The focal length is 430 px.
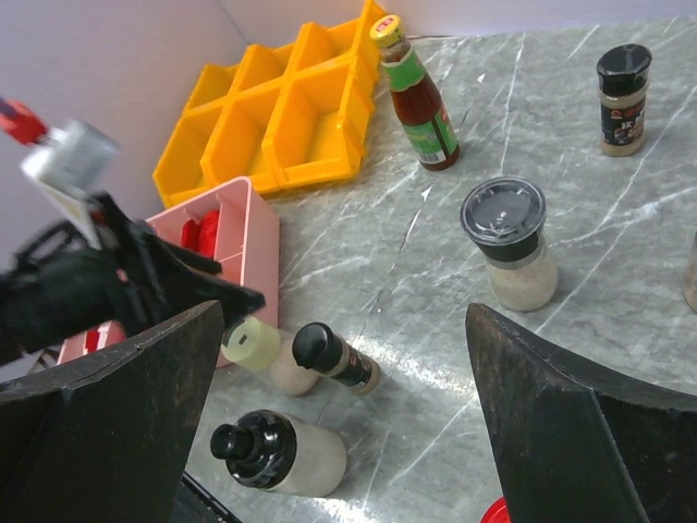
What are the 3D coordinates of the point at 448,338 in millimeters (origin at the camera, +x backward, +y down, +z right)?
(-429, 79, 92)

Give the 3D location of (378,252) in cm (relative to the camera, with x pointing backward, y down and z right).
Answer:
(-52.1, -0.9, 2.6)

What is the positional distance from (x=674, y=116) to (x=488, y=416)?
0.469m

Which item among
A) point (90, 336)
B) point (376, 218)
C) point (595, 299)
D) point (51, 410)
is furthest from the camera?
point (90, 336)

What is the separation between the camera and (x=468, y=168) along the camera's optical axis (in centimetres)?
52.1

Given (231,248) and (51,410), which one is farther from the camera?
(231,248)

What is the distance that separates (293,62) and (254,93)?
0.080 metres

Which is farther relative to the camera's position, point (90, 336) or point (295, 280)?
point (90, 336)

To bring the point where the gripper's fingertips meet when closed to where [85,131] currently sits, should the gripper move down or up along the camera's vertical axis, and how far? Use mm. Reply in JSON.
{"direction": "up", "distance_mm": 89}

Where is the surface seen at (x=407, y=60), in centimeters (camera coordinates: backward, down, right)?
(-42.5, -19.8, 5.1)

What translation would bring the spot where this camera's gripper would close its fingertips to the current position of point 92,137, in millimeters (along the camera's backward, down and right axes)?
(-88, -86, -143)

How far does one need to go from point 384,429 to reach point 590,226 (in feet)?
0.930

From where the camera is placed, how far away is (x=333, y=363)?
1.224 ft

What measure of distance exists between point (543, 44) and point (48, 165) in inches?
23.14

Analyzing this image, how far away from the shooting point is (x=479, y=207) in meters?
0.329

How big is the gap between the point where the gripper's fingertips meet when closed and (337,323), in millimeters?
353

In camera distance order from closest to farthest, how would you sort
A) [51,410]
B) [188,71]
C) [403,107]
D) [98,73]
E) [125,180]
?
1. [51,410]
2. [403,107]
3. [98,73]
4. [125,180]
5. [188,71]

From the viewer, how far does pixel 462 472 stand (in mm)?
364

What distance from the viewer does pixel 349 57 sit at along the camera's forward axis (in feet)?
2.019

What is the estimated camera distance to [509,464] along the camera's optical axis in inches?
4.15

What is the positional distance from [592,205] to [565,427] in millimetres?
415

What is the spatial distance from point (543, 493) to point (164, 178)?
75.1cm

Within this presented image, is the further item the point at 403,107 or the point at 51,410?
the point at 403,107

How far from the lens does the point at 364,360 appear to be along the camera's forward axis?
42.2 centimetres

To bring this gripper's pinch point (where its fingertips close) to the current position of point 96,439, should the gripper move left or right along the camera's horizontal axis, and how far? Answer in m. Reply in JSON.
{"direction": "left", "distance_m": 0.044}

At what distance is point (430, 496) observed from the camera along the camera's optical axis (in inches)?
14.42

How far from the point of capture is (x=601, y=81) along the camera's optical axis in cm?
38.3
